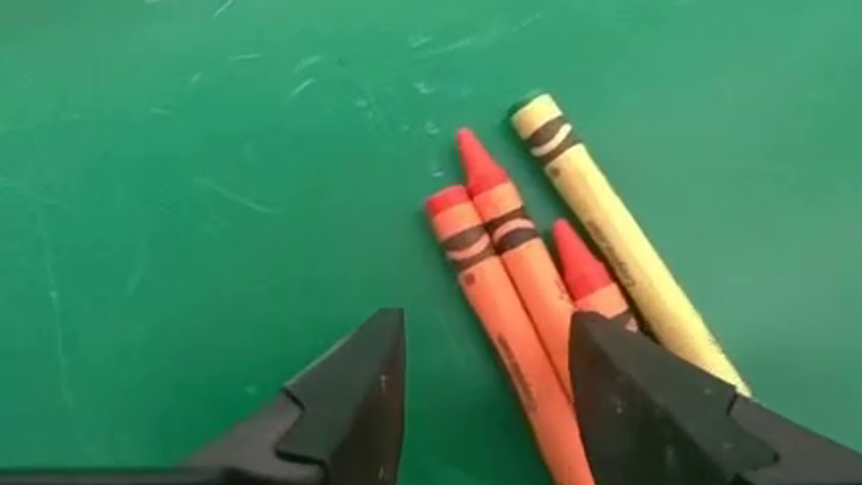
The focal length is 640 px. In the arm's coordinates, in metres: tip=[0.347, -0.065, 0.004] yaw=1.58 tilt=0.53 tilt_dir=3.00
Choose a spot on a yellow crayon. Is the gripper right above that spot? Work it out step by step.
Yellow crayon: at (614, 231)
Where the gripper would land: (486, 338)
Gap right in the image ≈ 0.023 m
Gap up in the image ≈ 0.020 m
Image right, in the arm's axes = (cos(yaw), sin(yaw)) = (cos(1.58), sin(1.58)) = (-0.009, 1.000)
Image up, in the arm's axes = (-sin(yaw), cos(yaw)) = (-1.000, -0.009)
Move = gap right × image right + gap up × image up = 0.023 × (-0.009, 1.000) + 0.020 × (-1.000, -0.009) = (-0.020, 0.023) m
Target = tip + move = (0.347, -0.065) + (-0.020, 0.023) = (0.327, -0.042) m
Length of the move = √((-0.020)² + 0.023²) = 0.030 m
Lined up (within 0.02 m)? 0.030 ≥ 0.02, so no
